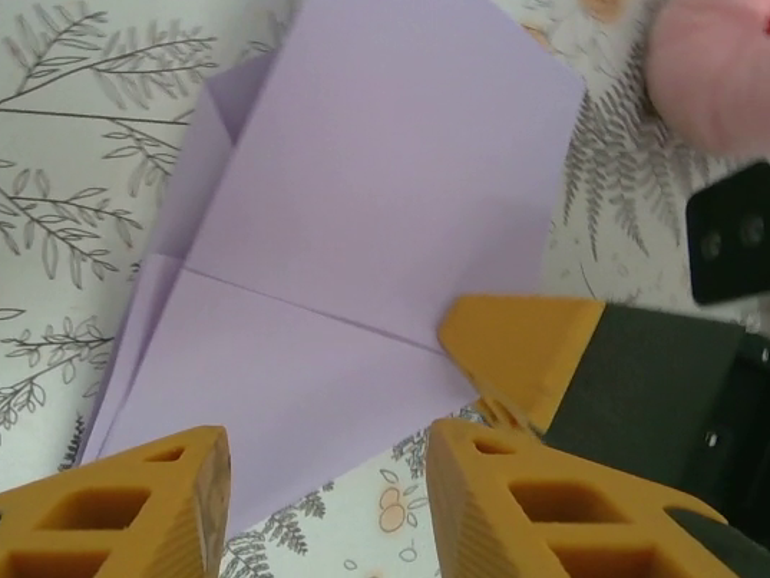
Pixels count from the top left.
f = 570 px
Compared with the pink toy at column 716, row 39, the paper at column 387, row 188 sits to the left in the photo.
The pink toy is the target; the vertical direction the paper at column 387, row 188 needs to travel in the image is up.
